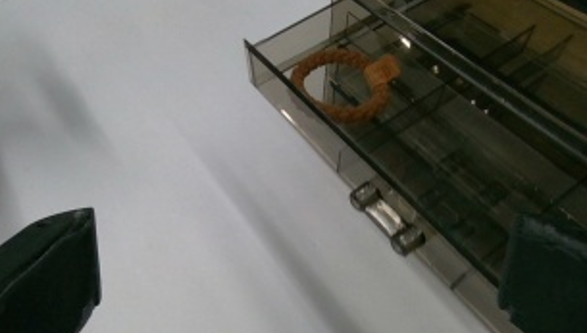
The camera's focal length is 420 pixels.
**Question:** How far does the point at x=162, y=228 lie from the point of view of this shot, in centimeters? Tell me briefly.
**Answer:** About 26.7 centimeters from the camera.

**Question:** How far off is the point at x=210, y=114 from whoever took this picture, in centimeters? Answer in a sentence.
**Answer:** The point at x=210, y=114 sits about 32.3 centimeters away.

**Question:** How far is the point at x=210, y=114 located from the point at x=320, y=27, in centimeters? Tell me briefly.
**Answer:** roughly 11.9 centimeters

**Question:** Find the distance between the point at x=320, y=27 and the camera. (Unit: centimeters) Answer in a sentence.
**Answer:** It's about 24.2 centimeters away.

**Question:** how much behind the point at x=333, y=64 is the point at x=102, y=99
(Unit: centimeters) Answer in a sentence.
**Answer:** The point at x=102, y=99 is farther by 8.3 centimeters.

**Question:** Checking: how far is the point at x=97, y=308 from my camera right now, in centimeters? Answer in a sentence.
**Answer:** It's about 23.6 centimeters away.

**Question:** Roughly how far is the point at x=102, y=99 from the point at x=97, y=308 in the actual scene, in centimeters? Answer in a sentence.
**Answer:** It comes to 17.7 centimeters.

